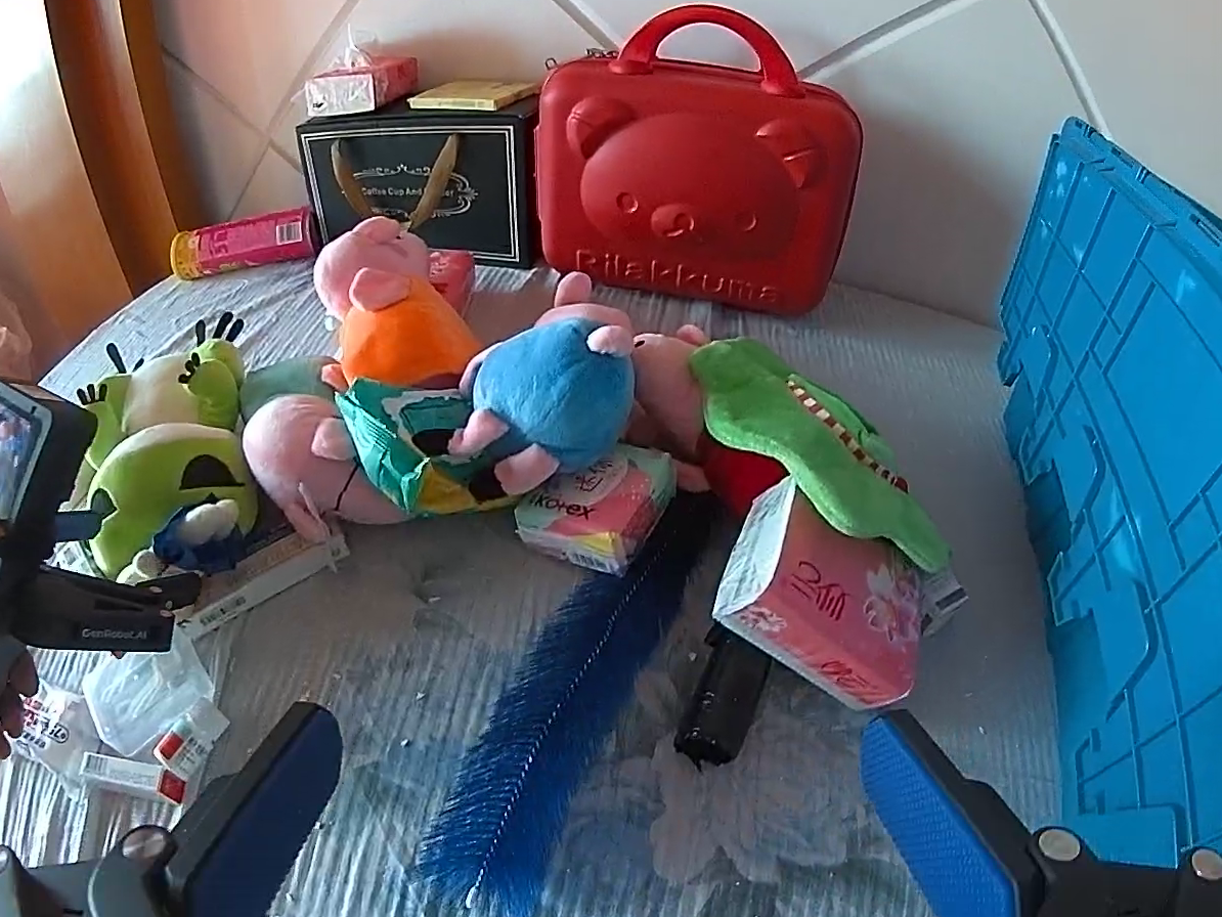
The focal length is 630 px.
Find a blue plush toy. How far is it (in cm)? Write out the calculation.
Position in the image: (553, 393)
Edges: (526, 491), (562, 321)
Size in the image = √((562 - 526)² + (491 - 321)²) = 174 px
Physical size ≈ 10.1 cm
Distance = focal length × physical size / size in the image = 630 × 10.1 / 174 = 36.6 cm
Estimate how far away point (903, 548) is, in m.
0.324
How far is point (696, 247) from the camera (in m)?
0.534
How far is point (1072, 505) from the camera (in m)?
0.305
